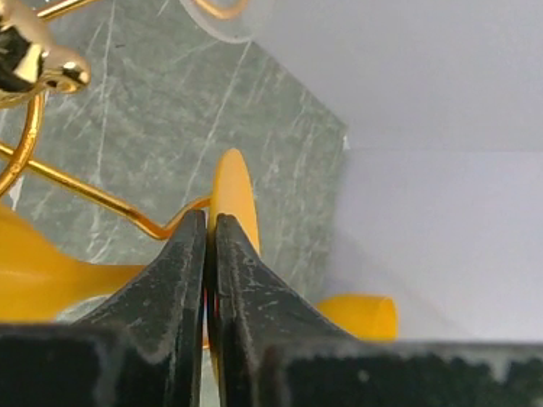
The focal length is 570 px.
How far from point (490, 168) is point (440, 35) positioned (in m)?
0.346

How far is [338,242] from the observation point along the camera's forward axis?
3.270ft

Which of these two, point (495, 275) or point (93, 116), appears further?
point (495, 275)

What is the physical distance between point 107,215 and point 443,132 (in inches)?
22.62

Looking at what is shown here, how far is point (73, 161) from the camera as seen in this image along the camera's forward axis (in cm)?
49.8

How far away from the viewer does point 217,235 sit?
129 millimetres

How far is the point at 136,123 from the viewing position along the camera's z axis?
564 millimetres

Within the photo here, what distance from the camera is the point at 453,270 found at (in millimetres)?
906

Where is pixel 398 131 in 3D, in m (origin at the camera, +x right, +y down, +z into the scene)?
(0.206, -0.120, 0.944)

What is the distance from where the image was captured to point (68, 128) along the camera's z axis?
1.610 feet

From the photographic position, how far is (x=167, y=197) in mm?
612

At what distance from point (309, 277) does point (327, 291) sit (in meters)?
0.082

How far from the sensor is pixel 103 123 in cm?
52.6

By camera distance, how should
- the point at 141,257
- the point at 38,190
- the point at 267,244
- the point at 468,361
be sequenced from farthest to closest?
the point at 267,244
the point at 141,257
the point at 38,190
the point at 468,361

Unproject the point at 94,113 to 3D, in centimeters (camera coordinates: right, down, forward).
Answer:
(-16.6, -8.4, 51.6)

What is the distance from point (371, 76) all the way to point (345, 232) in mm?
319

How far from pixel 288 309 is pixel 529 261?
860 millimetres

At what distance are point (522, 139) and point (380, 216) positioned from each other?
9.77 inches

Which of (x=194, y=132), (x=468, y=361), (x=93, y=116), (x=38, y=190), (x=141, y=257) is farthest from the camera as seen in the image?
(x=194, y=132)

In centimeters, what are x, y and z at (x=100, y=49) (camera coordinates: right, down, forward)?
(-16.2, -14.5, 51.5)

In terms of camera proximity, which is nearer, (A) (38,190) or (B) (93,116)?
(A) (38,190)

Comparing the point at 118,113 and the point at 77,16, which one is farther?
the point at 118,113

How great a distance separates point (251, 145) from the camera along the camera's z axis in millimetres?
748
